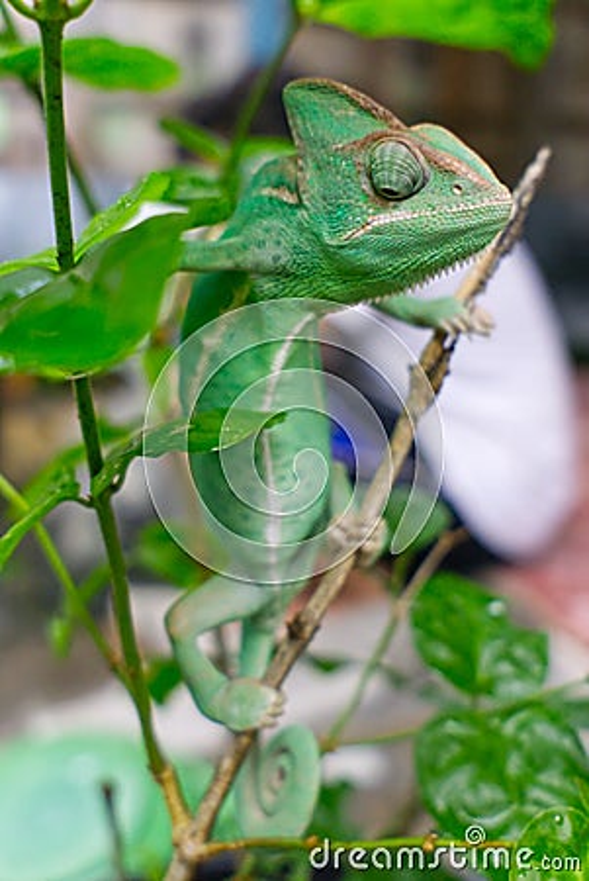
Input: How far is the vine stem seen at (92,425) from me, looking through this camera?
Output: about 466 millimeters
